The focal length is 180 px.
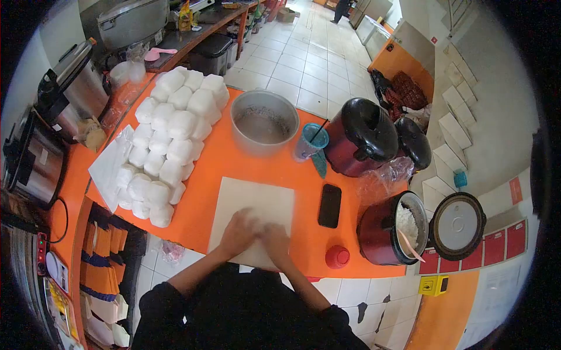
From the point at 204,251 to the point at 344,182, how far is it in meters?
0.573

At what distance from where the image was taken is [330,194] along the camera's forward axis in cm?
65.9

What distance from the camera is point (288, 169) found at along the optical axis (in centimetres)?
65.4

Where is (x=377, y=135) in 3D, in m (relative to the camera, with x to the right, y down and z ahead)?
(0.359, -0.132, 0.518)

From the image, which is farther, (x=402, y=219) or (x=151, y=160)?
(x=402, y=219)

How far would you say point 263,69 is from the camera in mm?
2048

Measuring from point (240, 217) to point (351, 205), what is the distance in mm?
436

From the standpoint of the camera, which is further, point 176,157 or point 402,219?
point 402,219

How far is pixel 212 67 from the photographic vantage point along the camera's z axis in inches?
51.84

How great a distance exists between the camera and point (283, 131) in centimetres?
68.4

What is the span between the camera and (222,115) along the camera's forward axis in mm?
668

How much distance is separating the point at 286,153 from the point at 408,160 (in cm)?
52.8

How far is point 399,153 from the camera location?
1.999 feet

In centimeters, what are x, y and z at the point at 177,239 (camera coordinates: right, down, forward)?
(-28.3, 20.2, 47.2)

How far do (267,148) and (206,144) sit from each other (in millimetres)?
223

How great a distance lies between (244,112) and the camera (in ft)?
2.218

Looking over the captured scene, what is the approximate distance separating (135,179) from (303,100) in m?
1.995

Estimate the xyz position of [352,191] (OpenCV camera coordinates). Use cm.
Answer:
(33.7, 7.2, 67.7)

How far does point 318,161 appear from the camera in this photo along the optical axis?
68.8 cm

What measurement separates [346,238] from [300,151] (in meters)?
0.380
